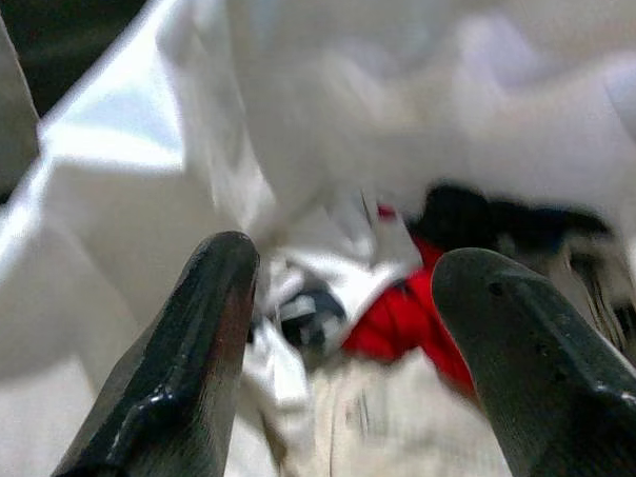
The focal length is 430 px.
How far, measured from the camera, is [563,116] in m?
0.310

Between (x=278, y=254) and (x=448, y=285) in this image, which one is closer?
(x=448, y=285)

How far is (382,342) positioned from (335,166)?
6.93 inches

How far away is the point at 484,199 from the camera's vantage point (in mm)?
425

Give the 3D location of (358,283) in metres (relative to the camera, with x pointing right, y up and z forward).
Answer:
(0.037, -0.041, 0.390)

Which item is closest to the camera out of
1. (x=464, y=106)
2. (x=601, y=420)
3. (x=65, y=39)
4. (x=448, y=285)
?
(x=601, y=420)

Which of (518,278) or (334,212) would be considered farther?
(334,212)

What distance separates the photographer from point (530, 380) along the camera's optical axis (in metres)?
0.069

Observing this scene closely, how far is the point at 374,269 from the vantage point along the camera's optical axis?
0.400 meters

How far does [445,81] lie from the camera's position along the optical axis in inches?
13.64

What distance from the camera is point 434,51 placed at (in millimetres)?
328

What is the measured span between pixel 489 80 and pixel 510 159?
79 millimetres

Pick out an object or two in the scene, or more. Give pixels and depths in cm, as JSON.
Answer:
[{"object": "red garment", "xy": [406, 317], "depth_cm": 37.1}]

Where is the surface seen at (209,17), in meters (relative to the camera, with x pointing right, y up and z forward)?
(-0.058, 0.117, 0.223)

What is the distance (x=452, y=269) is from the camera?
0.094 metres

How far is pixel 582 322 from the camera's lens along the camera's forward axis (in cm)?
6.7

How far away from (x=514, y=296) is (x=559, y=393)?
0.63 inches

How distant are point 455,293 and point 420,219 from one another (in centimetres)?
37.4
